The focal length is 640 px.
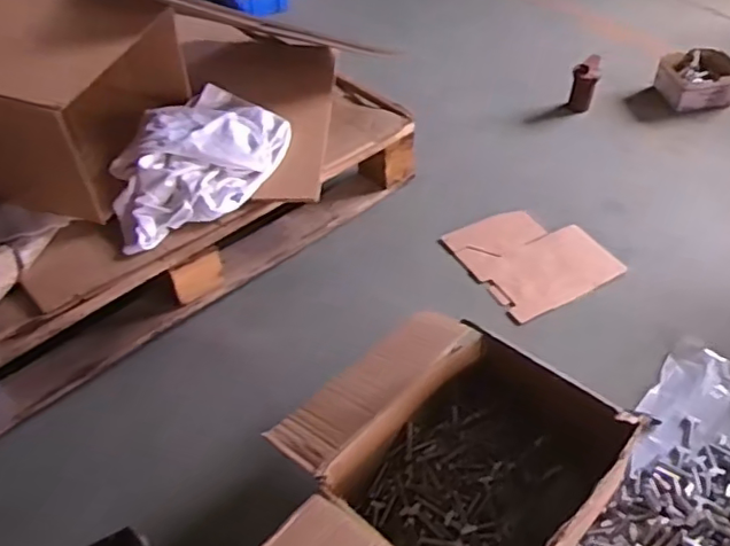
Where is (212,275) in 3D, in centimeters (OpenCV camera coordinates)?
(-27.2, 0.5, 114.2)

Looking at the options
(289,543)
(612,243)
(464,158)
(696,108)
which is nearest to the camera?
(289,543)

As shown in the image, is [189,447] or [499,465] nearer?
[499,465]

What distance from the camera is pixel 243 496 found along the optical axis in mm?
877

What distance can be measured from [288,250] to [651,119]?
3.353 ft

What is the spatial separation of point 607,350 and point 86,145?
94.1 centimetres

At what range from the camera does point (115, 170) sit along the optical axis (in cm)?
109.2

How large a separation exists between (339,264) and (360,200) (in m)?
0.198

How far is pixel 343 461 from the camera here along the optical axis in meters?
0.805

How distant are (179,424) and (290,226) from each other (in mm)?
457

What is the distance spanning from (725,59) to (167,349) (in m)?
1.572

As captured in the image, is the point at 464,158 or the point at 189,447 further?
the point at 464,158

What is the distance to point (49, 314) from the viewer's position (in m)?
0.928

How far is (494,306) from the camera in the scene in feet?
3.897

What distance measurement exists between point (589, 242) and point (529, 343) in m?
0.297

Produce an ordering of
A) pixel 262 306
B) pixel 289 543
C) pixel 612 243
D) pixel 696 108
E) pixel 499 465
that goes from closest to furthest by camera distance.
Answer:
pixel 289 543
pixel 499 465
pixel 262 306
pixel 612 243
pixel 696 108

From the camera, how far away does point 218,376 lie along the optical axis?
108.9cm

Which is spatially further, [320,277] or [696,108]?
[696,108]

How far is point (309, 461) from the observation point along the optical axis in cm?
78.6

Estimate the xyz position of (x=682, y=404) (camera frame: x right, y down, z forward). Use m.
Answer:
(0.510, 0.211, 1.024)

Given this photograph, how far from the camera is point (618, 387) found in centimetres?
107.1

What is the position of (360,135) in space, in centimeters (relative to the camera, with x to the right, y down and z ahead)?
(-0.8, -27.3, 127.1)

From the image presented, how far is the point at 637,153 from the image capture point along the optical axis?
5.008 feet
